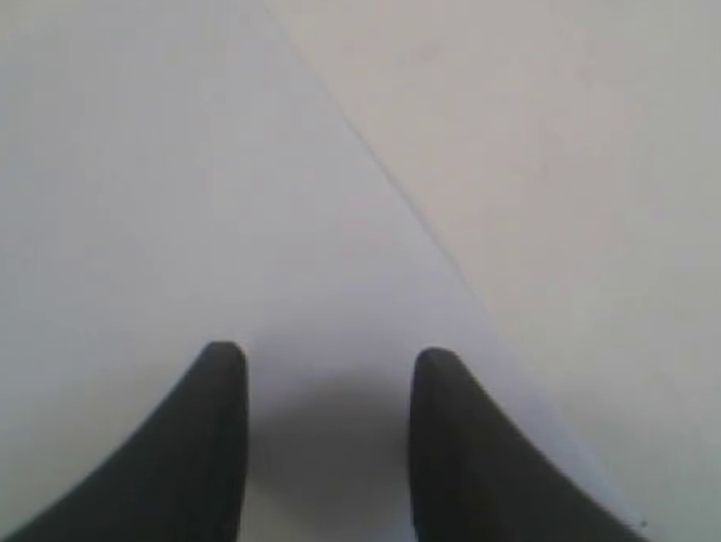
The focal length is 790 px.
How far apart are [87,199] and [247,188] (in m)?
0.03

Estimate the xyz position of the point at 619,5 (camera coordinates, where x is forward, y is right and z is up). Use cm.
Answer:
(14.5, 4.7, 4.9)

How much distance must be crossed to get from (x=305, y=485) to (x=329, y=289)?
1.28 inches

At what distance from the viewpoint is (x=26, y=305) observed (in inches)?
5.33

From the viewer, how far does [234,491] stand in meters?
0.11

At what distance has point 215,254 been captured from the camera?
0.449 feet

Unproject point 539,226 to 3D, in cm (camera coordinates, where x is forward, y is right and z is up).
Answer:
(13.8, 3.1, 0.8)

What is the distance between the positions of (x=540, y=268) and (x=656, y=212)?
22mm

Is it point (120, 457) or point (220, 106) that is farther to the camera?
point (220, 106)

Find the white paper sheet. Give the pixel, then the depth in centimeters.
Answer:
(68, 207), 13.8 centimeters

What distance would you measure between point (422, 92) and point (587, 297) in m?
0.05

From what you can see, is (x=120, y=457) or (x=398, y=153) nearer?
(x=120, y=457)

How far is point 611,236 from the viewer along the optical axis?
13.8 cm

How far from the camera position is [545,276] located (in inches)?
5.38

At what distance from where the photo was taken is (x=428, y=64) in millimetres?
143

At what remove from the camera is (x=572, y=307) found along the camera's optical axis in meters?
0.14

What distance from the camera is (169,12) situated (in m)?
0.14
